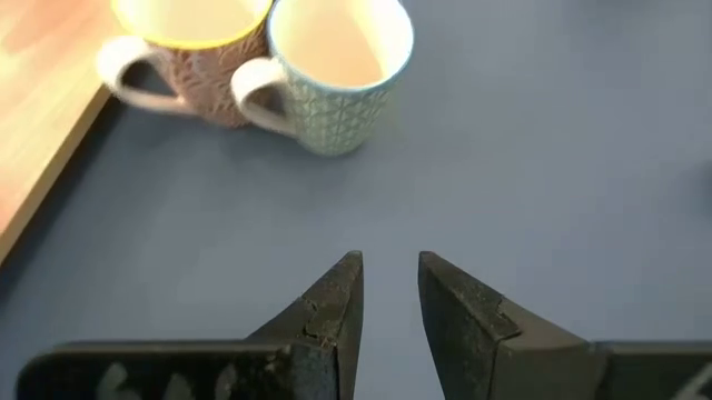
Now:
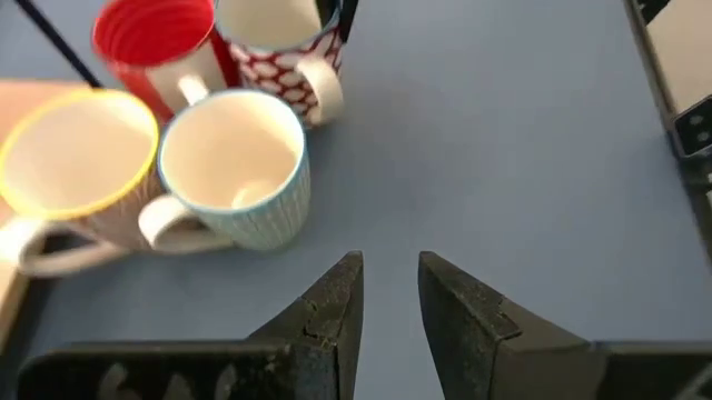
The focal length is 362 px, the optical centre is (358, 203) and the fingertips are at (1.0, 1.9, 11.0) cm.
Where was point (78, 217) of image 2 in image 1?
[182, 50]
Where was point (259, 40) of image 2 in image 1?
out of view
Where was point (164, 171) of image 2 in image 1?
[272, 30]
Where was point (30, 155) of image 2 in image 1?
out of view
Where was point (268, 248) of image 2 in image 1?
[328, 150]
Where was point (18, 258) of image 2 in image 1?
[116, 75]
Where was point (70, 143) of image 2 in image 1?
out of view
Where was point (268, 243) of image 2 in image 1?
[333, 144]
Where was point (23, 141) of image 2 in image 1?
out of view
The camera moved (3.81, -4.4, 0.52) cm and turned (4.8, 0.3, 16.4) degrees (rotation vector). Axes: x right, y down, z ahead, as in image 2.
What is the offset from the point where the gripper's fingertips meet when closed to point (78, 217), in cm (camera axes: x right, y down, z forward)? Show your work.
Same point in image 1: (182, 50)
Lens distortion: small
Without the rotation = (182, 50) rotated by (-4.8, -0.3, -16.4) degrees = (153, 138)
Disparity in y = 138 − 217 = -79 px
Pixels from centre = 138 − 203 = -65 px
Depth = (focal length × move down − pixels from centre × move ahead) ÷ disparity = (362 × (-4.4) − (-65) × 0.52) ÷ (-79) = (-1592.8 − (-33.8)) ÷ (-79) = -1559 ÷ (-79) = 19.7 cm
Right of the camera ≈ -15.5 cm
Down from the camera ≈ 0.7 cm
Offset = (right, down, depth) − fingertips = (-15.5, 0.7, 19.7) − (1.0, 1.9, 11.0) = (-16.5, -1.2, 8.7) cm
Between the fingers? no
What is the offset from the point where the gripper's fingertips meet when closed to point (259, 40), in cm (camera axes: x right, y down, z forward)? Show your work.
Same point in image 1: out of view, so can't triangulate
Estimated depth ≈ 26.8 cm
Right of the camera ≈ -7.4 cm
Down from the camera ≈ -12.2 cm
Offset = (right, down, depth) − fingertips = (-7.4, -12.2, 26.8) − (1.0, 1.9, 11.0) = (-8.4, -14.1, 15.8) cm
Between the fingers? no
